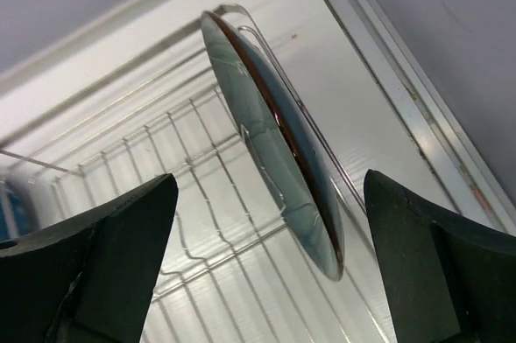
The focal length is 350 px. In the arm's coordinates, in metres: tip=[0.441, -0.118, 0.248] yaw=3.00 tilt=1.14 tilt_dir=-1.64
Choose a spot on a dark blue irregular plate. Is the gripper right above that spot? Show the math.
Dark blue irregular plate: pixel (265, 113)
Going straight down, the gripper lands at: (312, 207)
Offset right in the picture ≈ -0.005 m
Offset up in the picture ≈ 0.035 m
Picture right, in the arm's axes = (cos(yaw), sin(yaw)) = (cos(3.00), sin(3.00)) = (-0.990, 0.141)
Picture up, in the arm's axes = (-sin(yaw), cos(yaw)) = (-0.141, -0.990)
Move = offset right × picture right + offset up × picture up = -0.005 × (-0.990, 0.141) + 0.035 × (-0.141, -0.990) = (0.000, -0.035) m
Target = tip + move = (0.441, -0.118) + (0.000, -0.035) = (0.441, -0.153) m
Distance to move = √(0.000² + (-0.035)²) = 0.035 m
Lined up (within 0.02 m)? 0.035 ≥ 0.02, so no
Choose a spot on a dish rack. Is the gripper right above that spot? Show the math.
Dish rack: pixel (238, 281)
Going straight down, the gripper lands at: (312, 207)
Offset right in the picture ≈ -0.079 m
Offset up in the picture ≈ -0.075 m
Picture right, in the arm's axes = (cos(yaw), sin(yaw)) = (cos(3.00), sin(3.00)) = (-0.990, 0.141)
Picture up, in the arm's axes = (-sin(yaw), cos(yaw)) = (-0.141, -0.990)
Move = offset right × picture right + offset up × picture up = -0.079 × (-0.990, 0.141) + (-0.075) × (-0.141, -0.990) = (0.089, 0.063) m
Target = tip + move = (0.441, -0.118) + (0.089, 0.063) = (0.530, -0.055) m
Distance to move = √(0.089² + 0.063²) = 0.109 m
Lined up (within 0.02 m)? 0.109 ≥ 0.02, so no
